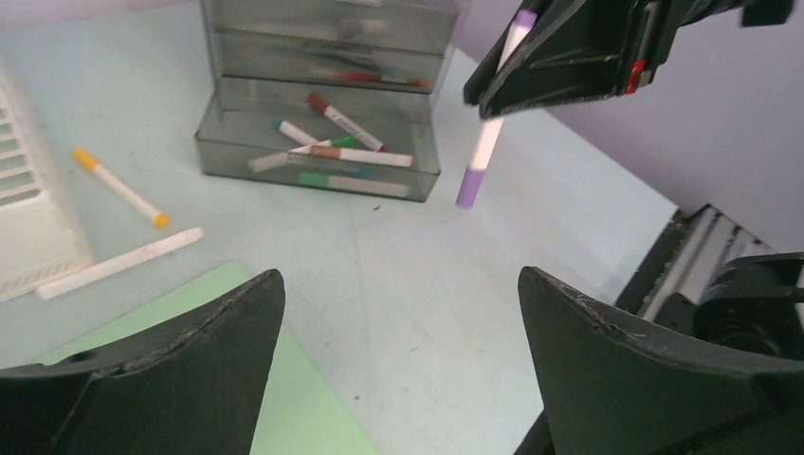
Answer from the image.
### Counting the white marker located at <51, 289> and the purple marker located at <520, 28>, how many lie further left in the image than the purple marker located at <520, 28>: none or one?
one

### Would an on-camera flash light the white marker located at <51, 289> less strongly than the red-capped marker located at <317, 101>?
no

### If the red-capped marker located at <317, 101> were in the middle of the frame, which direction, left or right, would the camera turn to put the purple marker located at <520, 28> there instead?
right

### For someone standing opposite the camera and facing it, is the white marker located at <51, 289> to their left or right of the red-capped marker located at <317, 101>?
right

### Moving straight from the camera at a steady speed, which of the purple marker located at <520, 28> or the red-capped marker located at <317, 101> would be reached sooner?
the purple marker

